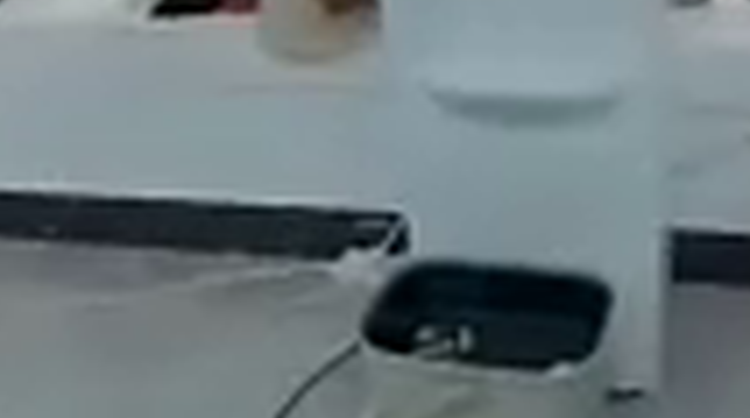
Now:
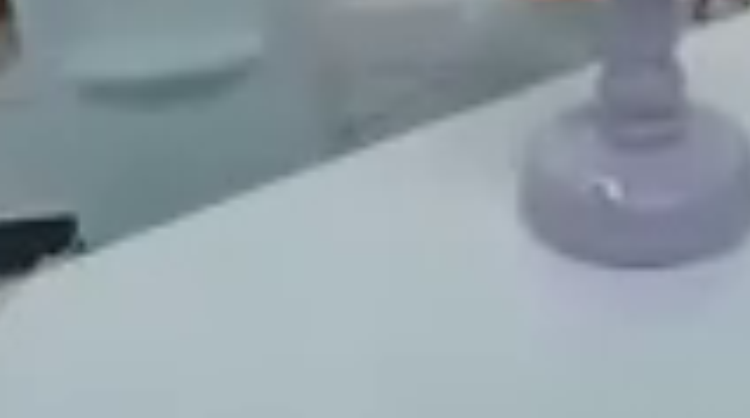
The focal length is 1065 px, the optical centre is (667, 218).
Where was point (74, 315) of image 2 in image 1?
out of view
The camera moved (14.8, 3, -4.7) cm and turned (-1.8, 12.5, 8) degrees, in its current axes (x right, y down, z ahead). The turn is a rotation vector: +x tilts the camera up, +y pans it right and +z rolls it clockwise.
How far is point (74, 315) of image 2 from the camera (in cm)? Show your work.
In image 1: out of view, so can't triangulate
Estimated depth ≈ 27.7 cm
